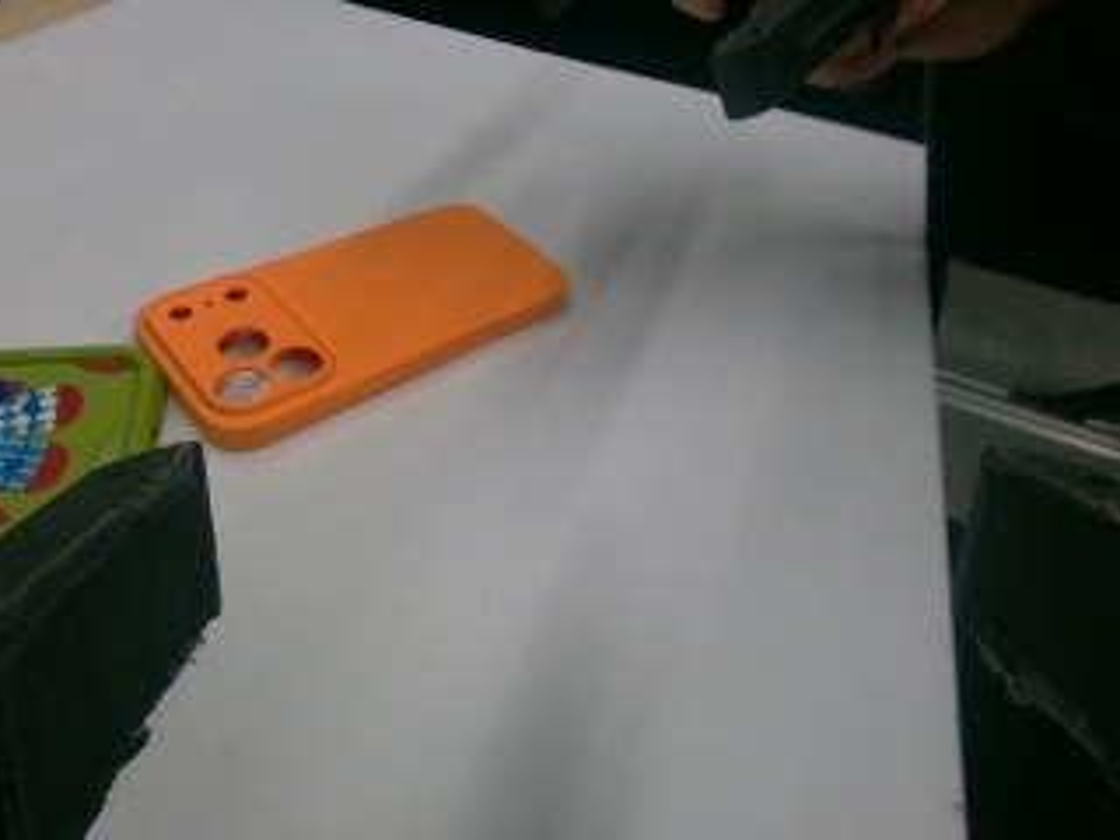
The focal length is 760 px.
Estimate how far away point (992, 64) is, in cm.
29.8
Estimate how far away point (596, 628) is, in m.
0.214
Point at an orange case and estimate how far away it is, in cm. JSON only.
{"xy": [278, 341], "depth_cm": 25.7}
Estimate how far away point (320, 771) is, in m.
0.178
